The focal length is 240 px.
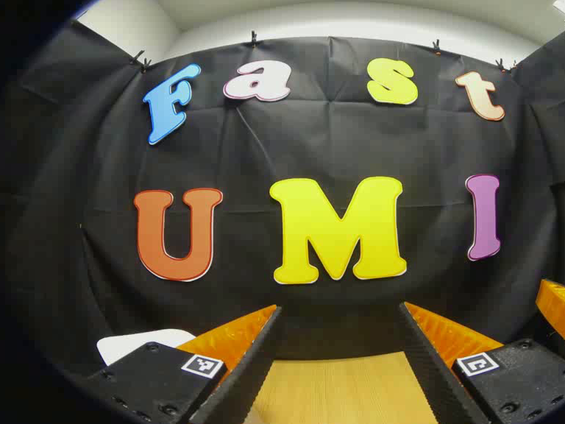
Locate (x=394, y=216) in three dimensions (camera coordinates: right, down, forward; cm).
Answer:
(28.1, 1.2, 54.3)

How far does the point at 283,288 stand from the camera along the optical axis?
1.898ft

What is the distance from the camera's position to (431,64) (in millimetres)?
540

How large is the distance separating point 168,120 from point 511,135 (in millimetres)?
1165

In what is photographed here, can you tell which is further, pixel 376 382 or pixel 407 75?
pixel 407 75

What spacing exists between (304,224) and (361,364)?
0.499m

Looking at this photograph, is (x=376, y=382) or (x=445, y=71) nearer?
(x=376, y=382)

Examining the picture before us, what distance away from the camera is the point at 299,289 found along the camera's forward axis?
573 millimetres

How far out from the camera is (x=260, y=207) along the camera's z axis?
61.0cm

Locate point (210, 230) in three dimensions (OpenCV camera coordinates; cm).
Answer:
(-20.1, 5.6, 62.2)

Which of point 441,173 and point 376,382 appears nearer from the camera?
point 376,382

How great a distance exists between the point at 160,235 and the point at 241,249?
0.873 feet

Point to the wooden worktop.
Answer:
(346, 396)

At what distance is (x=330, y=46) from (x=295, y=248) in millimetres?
750

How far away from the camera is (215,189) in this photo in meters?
0.638

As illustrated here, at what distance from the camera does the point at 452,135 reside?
0.531 meters

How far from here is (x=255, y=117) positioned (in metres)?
0.647

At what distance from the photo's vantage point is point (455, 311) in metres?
0.490
